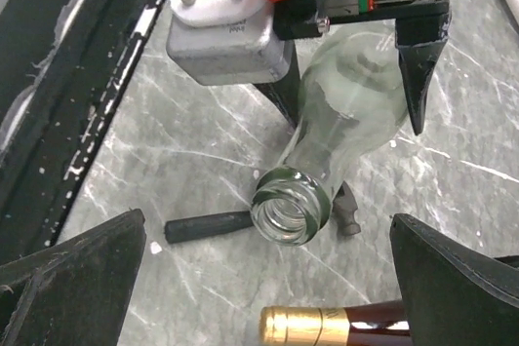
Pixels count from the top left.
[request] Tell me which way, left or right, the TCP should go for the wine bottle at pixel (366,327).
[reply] right
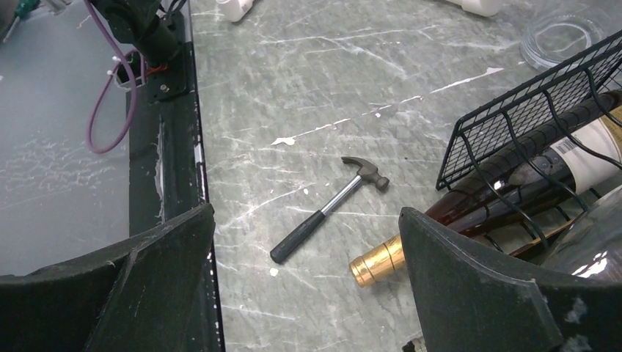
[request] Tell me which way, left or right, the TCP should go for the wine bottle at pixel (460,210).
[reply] right
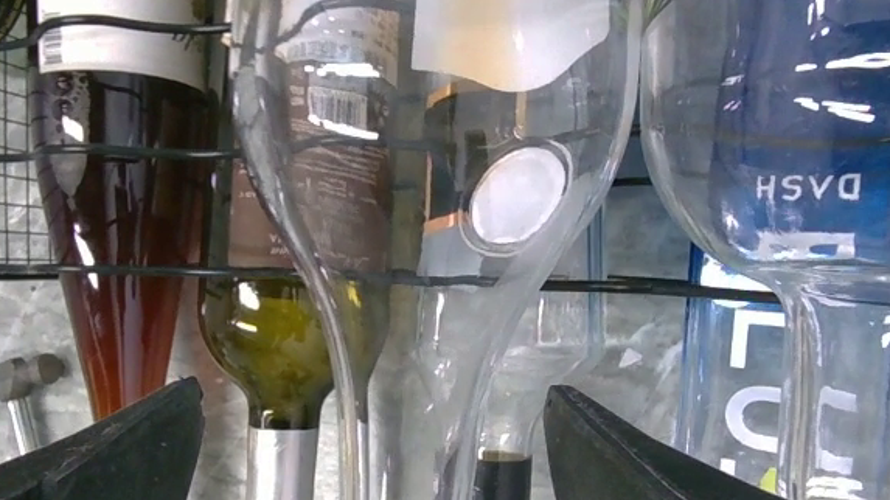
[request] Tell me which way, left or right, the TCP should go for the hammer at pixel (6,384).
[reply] left
